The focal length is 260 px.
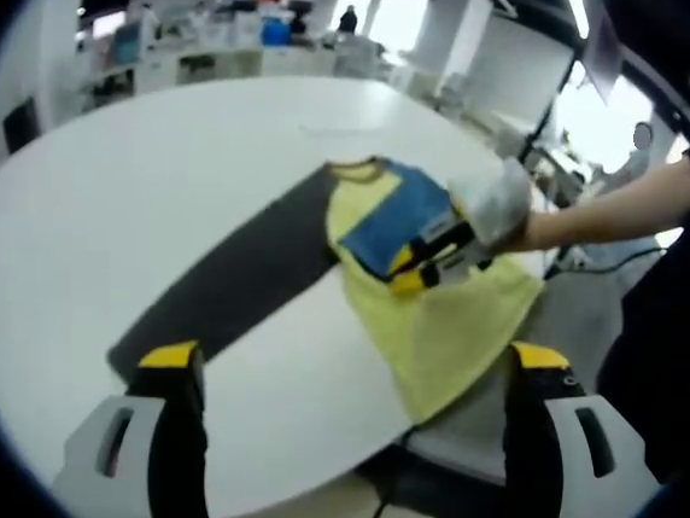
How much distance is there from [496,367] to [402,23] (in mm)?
5629

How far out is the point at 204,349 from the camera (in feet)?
0.74

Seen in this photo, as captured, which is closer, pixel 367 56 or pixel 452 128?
pixel 452 128

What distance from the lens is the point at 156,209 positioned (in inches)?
12.42

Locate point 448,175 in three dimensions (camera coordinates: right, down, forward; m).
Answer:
(0.260, -0.207, 0.587)

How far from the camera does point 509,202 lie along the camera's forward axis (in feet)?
0.61

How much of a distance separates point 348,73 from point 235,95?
2020 mm

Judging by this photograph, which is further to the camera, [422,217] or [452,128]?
[452,128]

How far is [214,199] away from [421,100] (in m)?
4.05

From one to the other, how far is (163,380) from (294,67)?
2.64 m

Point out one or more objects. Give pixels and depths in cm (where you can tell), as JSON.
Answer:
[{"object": "long dark grey template strip", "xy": [240, 272], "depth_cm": 29.5}, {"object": "round white table", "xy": [113, 198]}]

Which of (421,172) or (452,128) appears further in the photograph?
(452,128)

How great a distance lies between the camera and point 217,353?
0.749 ft

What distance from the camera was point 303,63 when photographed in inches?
75.39

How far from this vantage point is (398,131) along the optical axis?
0.71m

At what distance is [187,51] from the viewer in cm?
128.2

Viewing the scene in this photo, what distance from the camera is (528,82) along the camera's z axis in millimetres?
2779

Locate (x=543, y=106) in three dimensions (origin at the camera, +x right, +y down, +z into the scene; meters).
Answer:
(3.402, -2.531, 2.807)
